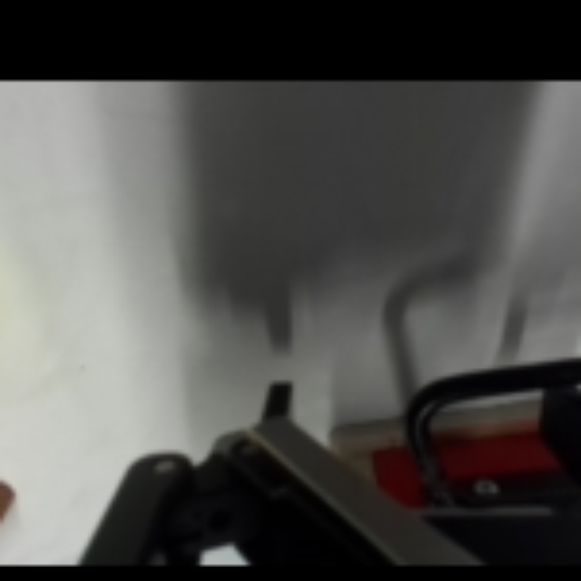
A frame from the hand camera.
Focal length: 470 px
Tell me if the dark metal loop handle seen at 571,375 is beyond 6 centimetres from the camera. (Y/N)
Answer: Y
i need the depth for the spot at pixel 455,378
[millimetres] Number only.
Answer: 139
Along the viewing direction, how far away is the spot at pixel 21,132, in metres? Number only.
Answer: 0.154
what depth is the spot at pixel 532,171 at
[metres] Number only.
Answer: 0.157
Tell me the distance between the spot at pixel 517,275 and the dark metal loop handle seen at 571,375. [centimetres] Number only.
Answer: 5.0
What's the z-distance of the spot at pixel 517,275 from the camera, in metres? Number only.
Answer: 0.172
